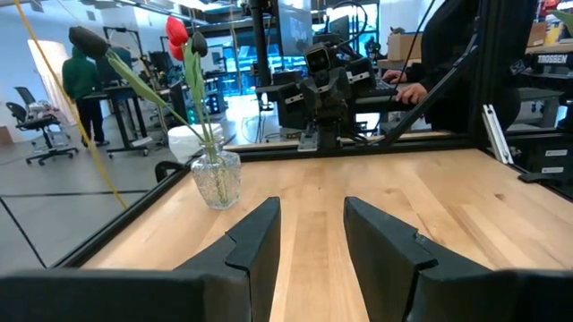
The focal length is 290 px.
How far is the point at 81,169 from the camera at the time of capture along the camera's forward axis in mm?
3939

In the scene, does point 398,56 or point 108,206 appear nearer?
point 398,56

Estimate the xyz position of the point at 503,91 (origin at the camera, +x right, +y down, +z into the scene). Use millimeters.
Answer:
(532, -179, 711)

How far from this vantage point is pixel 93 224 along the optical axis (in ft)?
8.098

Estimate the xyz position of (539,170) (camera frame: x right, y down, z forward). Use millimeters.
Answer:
(622, 16, 712)

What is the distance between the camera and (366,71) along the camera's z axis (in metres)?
0.556

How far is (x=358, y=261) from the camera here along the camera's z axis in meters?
0.098

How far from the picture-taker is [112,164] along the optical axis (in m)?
4.012

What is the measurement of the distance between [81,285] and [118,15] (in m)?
5.942

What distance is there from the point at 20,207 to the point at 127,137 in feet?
5.719

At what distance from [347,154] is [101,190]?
3288mm

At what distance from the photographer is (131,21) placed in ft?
15.726

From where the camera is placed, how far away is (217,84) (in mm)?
4972

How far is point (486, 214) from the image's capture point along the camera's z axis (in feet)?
1.441

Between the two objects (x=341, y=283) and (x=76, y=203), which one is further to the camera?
(x=76, y=203)

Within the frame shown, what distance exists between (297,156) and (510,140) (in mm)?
529

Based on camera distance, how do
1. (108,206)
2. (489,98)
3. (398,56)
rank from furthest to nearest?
(108,206) → (398,56) → (489,98)

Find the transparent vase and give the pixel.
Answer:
(217, 179)
